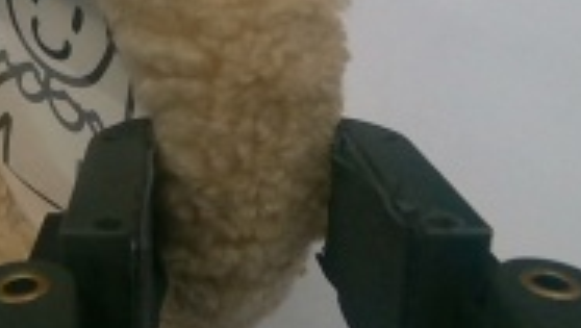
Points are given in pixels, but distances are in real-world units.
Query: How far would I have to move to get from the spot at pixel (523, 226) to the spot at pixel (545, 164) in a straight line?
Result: 2.9 centimeters
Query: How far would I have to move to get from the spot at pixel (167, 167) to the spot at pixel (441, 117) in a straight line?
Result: 15.7 centimeters
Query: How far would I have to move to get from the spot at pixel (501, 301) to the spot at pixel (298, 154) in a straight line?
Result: 3.2 centimeters
